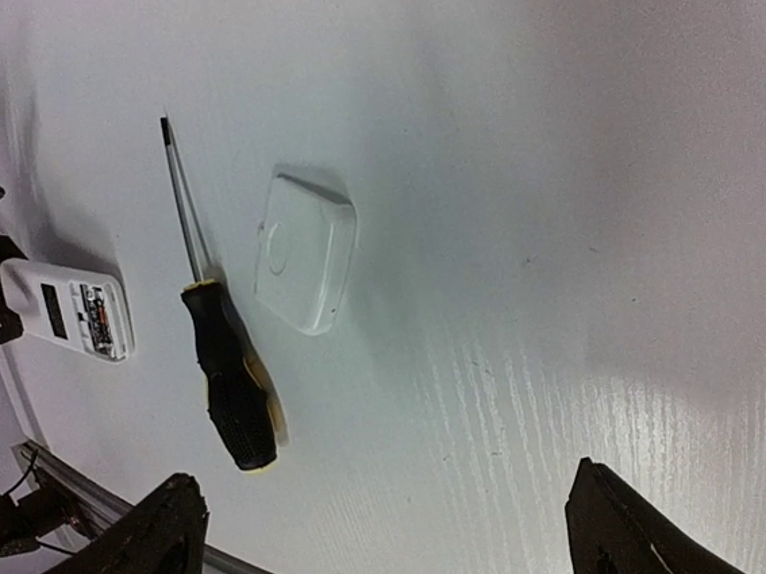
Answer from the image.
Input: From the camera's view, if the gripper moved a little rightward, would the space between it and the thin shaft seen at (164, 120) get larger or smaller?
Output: larger
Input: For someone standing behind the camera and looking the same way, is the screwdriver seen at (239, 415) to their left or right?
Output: left
